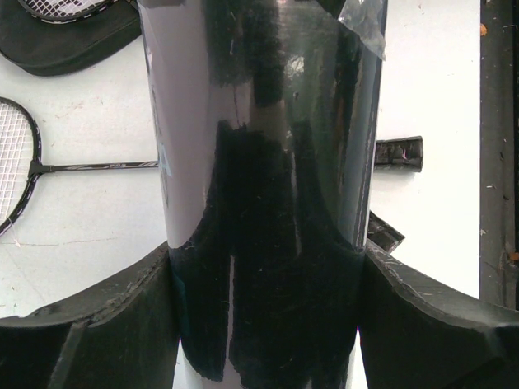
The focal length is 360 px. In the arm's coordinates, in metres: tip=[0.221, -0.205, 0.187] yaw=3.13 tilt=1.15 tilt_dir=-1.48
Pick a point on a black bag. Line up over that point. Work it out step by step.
Black bag: at (53, 49)
Going straight down, the gripper lands at: (270, 241)
Error right in the picture ≈ -0.306 m
Error up in the picture ≈ 0.262 m
Picture right, in the arm's axes = (cos(yaw), sin(yaw)) = (cos(3.13), sin(3.13)) = (-1.000, 0.012)
Picture up, in the arm's axes = (-sin(yaw), cos(yaw)) = (-0.012, -1.000)
Move = error right × picture right + error up × picture up = -0.306 × (-1.000, 0.012) + 0.262 × (-0.012, -1.000) = (0.303, -0.266) m
New position = tip + move = (0.221, -0.205) + (0.303, -0.266) = (0.524, -0.471) m
Distance to move = √(0.303² + (-0.266)²) = 0.403 m
Lined up to begin with (within 0.02 m)? 0.403 ≥ 0.02, so no
